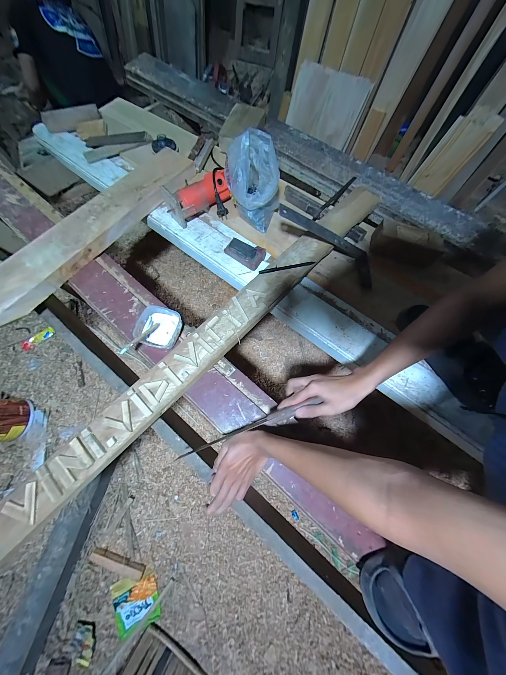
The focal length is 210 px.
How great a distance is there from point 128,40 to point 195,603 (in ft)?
11.34

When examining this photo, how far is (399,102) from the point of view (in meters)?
1.16

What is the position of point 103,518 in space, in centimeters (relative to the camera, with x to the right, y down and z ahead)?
(-61.4, 74.4, 88.0)

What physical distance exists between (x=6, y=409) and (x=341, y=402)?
1.35 meters

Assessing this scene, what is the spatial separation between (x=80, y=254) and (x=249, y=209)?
0.47m

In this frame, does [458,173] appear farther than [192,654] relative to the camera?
Yes

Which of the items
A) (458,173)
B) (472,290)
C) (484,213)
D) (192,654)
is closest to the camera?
(472,290)

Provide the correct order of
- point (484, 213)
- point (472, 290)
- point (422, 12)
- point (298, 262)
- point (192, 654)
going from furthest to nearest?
point (484, 213)
point (422, 12)
point (192, 654)
point (298, 262)
point (472, 290)

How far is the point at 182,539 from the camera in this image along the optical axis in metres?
0.87

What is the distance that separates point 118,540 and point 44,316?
36.34 inches

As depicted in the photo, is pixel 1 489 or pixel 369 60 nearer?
pixel 1 489

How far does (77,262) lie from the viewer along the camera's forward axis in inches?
22.48

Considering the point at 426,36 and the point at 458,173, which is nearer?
the point at 426,36

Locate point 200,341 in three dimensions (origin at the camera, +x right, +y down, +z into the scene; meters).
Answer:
(-0.120, 0.010, 0.488)

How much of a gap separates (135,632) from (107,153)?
1.75 meters

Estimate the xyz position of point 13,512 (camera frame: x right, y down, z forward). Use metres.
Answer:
(-0.429, 0.314, 0.383)

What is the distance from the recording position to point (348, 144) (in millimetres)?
1244

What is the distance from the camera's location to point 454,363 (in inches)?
19.18

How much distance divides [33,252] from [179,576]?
4.030 feet

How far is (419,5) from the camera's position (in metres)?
0.87

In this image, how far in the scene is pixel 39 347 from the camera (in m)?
1.14

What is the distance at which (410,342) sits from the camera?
1.217 feet

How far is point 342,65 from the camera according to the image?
120.0 cm
